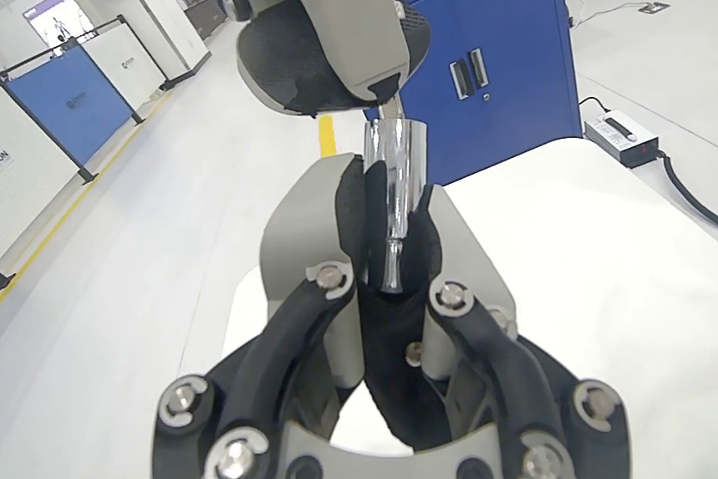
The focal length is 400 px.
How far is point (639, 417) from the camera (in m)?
0.310
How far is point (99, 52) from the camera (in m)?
4.672
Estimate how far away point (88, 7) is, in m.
5.031
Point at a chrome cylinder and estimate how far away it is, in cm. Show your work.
Location: (395, 143)
Endpoints: (395, 118), (395, 293)
Apparent size = 293 − 118 = 175 px
True size ≈ 5.0 cm
Distance from the camera = focal length × true size / apparent size = 400 × 5.0 / 175 = 11.4 cm
